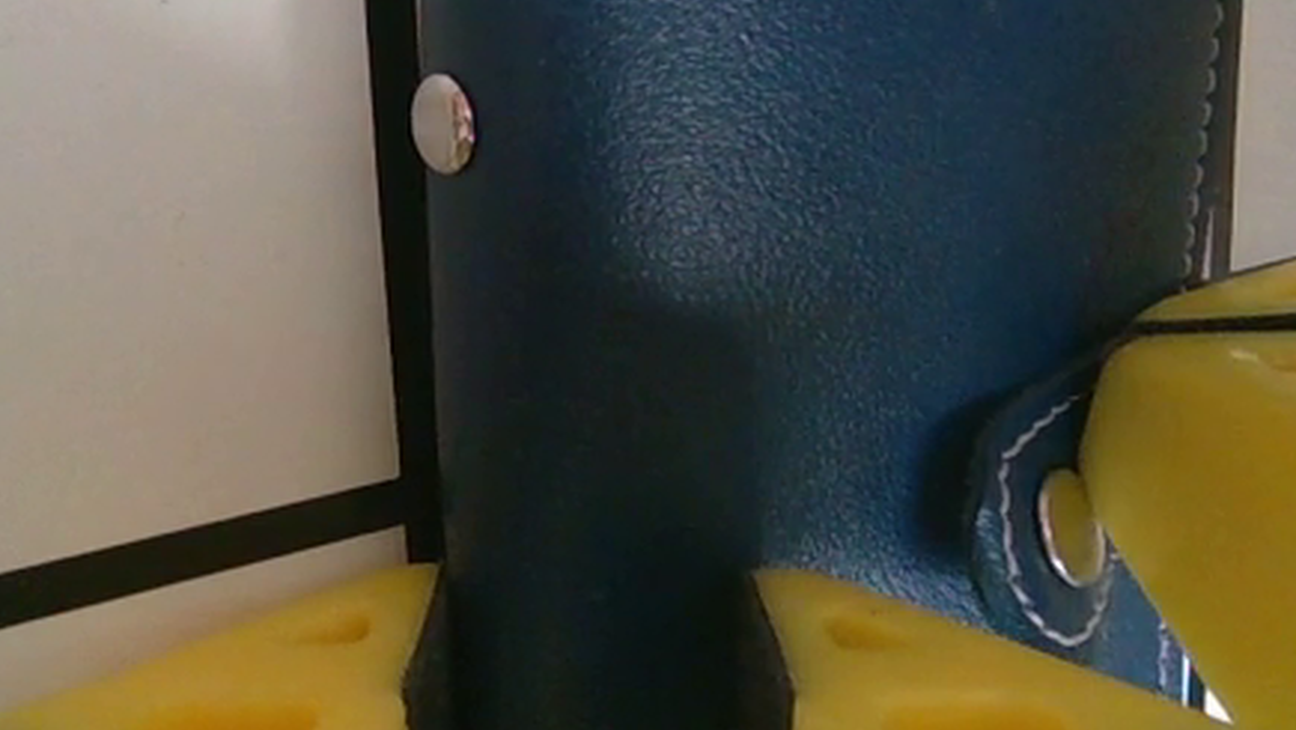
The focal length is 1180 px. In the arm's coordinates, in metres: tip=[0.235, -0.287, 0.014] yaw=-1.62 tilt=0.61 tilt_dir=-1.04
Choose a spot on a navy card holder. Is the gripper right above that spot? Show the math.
Navy card holder: pixel (796, 305)
Where the gripper would land: (601, 624)
Error right in the image ≈ 0.009 m
Error up in the image ≈ 0.027 m
Image right, in the arm's axes = (cos(yaw), sin(yaw)) = (cos(-1.62), sin(-1.62)) = (-0.049, -0.999)
Image up, in the arm's axes = (-sin(yaw), cos(yaw)) = (0.999, -0.049)
Move = error right · image right + error up · image up = 0.009 · (-0.049, -0.999) + 0.027 · (0.999, -0.049) = (0.027, -0.010) m
New position = tip + move = (0.235, -0.287) + (0.027, -0.010) = (0.262, -0.297) m
Distance to move = √(0.027² + (-0.010)²) = 0.029 m
Lined up (within 0.02 m)? 0.029 ≥ 0.02, so no
